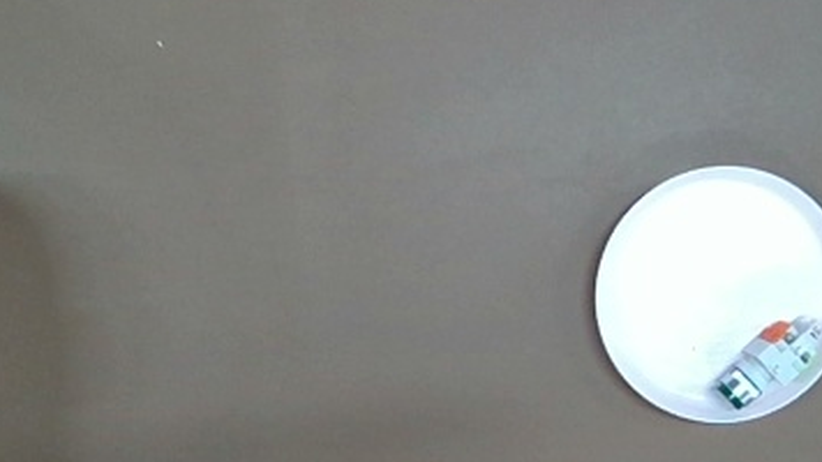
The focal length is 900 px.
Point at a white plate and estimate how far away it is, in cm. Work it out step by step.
Pixel: (726, 252)
Edges: (723, 167), (723, 421)
Apparent size = 421 - 167 = 254 px
Real size ≈ 18.4 cm
Depth = focal length × real size / apparent size = 900 × 18.4 / 254 = 65.2 cm
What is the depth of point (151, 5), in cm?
63.6
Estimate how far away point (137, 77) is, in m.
0.642
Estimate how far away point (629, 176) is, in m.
0.650
